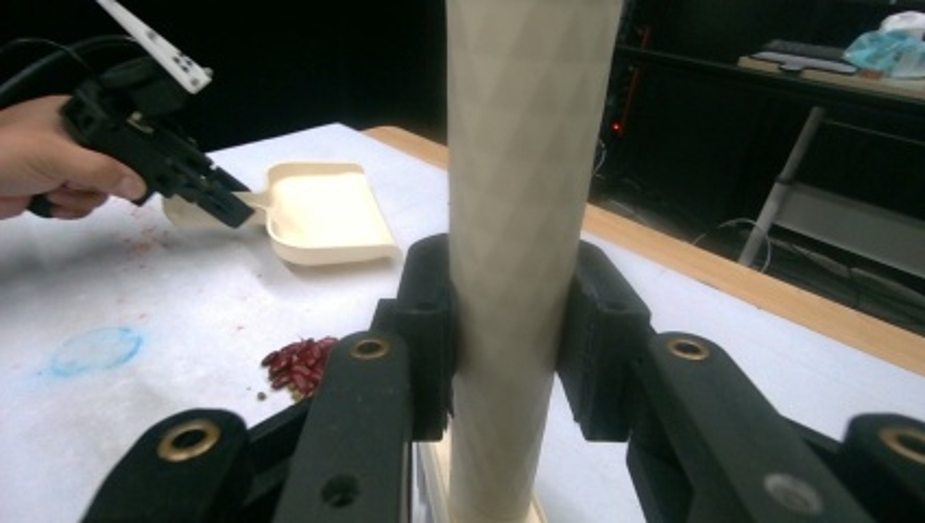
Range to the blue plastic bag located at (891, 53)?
about 95 cm

